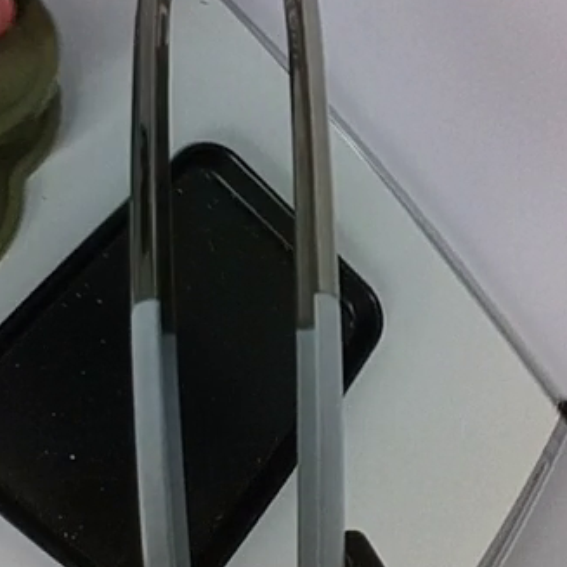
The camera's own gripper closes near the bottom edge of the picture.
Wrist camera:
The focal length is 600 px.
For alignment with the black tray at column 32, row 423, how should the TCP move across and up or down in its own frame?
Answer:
Left by 15.9 cm, down by 20.1 cm.
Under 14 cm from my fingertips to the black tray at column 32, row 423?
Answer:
Nope.
